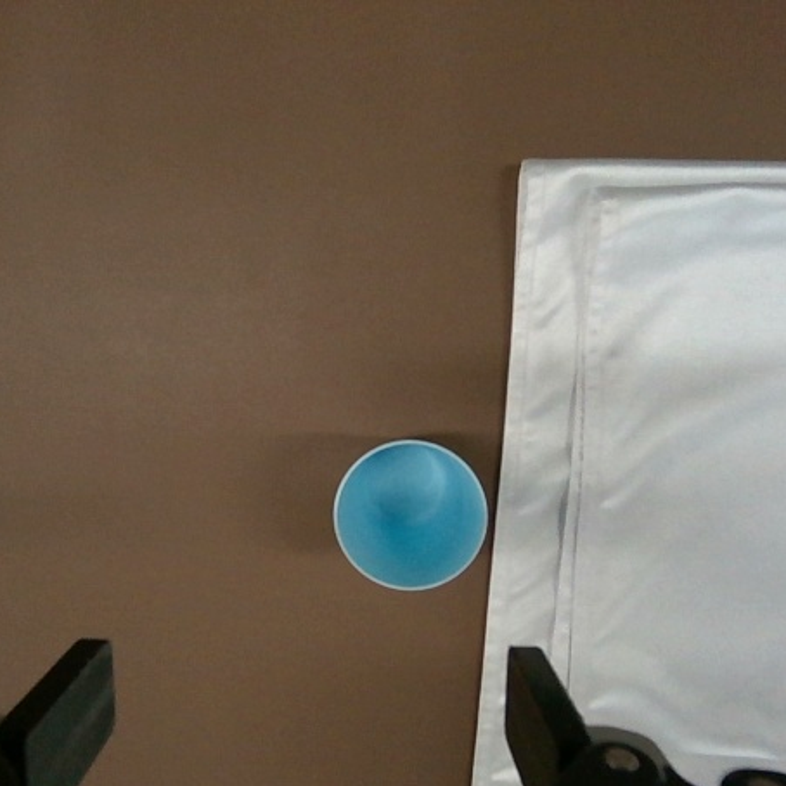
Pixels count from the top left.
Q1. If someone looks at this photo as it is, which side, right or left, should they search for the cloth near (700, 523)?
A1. Right.

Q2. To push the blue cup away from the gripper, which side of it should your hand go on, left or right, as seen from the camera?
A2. Left.

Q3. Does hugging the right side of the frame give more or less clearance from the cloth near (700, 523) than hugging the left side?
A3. Less.

